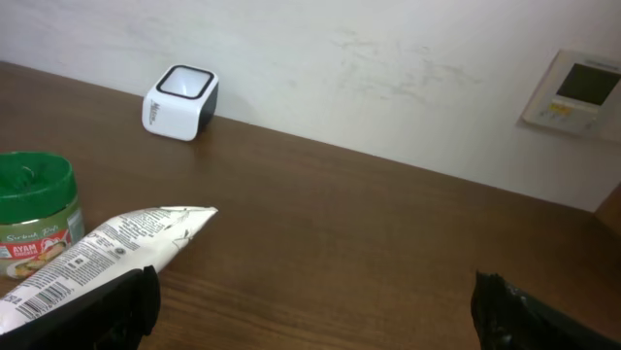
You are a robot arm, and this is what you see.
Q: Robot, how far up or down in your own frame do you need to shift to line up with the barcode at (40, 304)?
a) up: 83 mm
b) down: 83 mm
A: b
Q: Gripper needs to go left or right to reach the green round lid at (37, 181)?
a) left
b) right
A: a
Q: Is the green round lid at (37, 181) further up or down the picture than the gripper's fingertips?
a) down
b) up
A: b
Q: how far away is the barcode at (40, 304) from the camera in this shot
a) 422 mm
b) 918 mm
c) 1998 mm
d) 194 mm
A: d
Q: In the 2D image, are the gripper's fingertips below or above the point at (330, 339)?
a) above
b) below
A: a
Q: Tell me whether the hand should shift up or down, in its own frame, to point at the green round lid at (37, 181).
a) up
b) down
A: b
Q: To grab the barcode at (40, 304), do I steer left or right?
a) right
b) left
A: b
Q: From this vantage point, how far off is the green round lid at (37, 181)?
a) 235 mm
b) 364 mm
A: a
